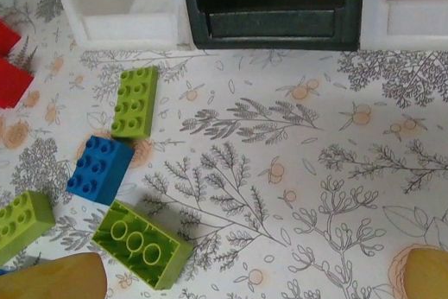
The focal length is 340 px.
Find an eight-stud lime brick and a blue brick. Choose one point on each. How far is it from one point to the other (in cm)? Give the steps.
Eight-stud lime brick: at (22, 221), depth ≈ 25.4 cm
Blue brick: at (102, 166), depth ≈ 25.1 cm
Difference across the image ≈ 7.6 cm
Depth difference = 25.4 - 25.1 = 0.3 cm
Straight-line distance = √(difference across the image² + depth difference²) = √(7.6² + 0.3²) = 7.6 cm
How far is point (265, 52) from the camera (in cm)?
27.0
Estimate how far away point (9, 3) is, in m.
0.42
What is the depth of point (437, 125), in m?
0.21
